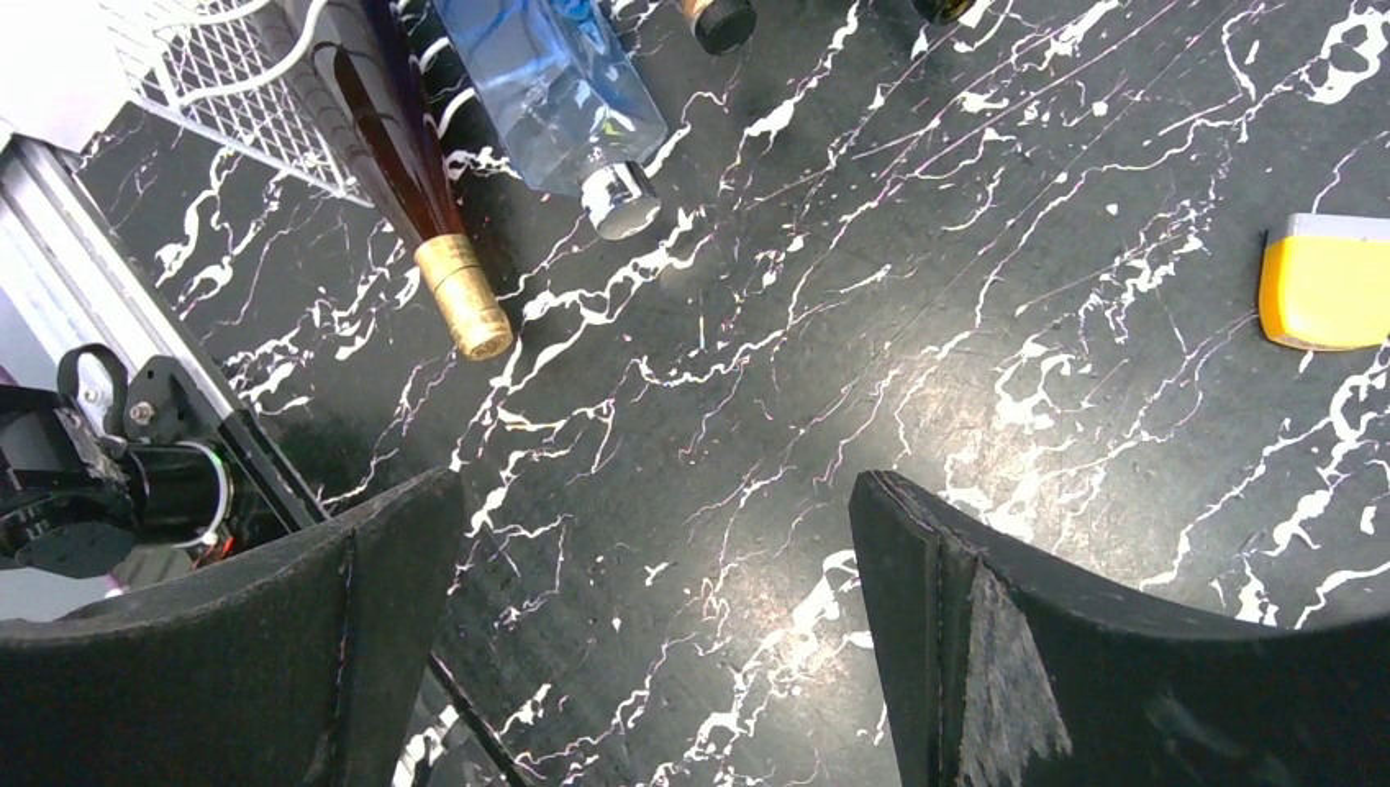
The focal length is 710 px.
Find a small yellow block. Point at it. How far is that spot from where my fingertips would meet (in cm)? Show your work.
Where the fingertips would meet: at (658, 485), depth ≈ 14.9 cm
Small yellow block: at (1325, 279), depth ≈ 28.5 cm
Forward = object depth − fingertip depth = 28.5 − 14.9 = 13.6 cm
Right of the fingertips ≈ 26.3 cm
Down from the fingertips ≈ -6.7 cm
Distance = √(forward² + right² + down²) = √(13.6² + 26.3² + (-6.7)²) = 30.4 cm
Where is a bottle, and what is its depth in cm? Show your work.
Location: (558, 82)
Edge pixels: (499, 134), (633, 67)
Span in the image = √((633 − 499)² + (134 − 67)²) = 150 px
True span ≈ 7.6 cm
Distance from the camera = focal length × true span ÷ span in the image = 710 × 7.6 ÷ 150 = 36.0 cm
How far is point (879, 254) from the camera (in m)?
0.355
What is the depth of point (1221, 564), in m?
0.305
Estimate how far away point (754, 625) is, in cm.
35.7
